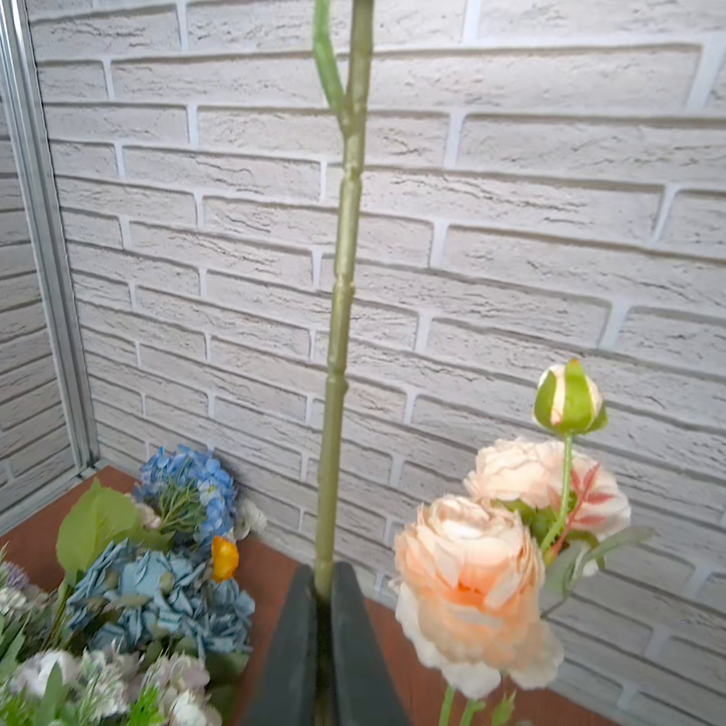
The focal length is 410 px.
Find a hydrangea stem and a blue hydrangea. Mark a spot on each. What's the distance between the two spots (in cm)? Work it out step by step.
Hydrangea stem: at (348, 107), depth ≈ 7.0 cm
Blue hydrangea: at (154, 588), depth ≈ 45.4 cm
Offset in the image plane ≈ 34.1 cm
Depth offset = 45.4 − 7.0 = 38.4 cm
Total distance = √(offset in the image plane² + depth offset²) = √(34.1² + 38.4²) = 51.4 cm
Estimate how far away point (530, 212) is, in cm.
38.0
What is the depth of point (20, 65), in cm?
57.3
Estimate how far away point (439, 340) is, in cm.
46.0
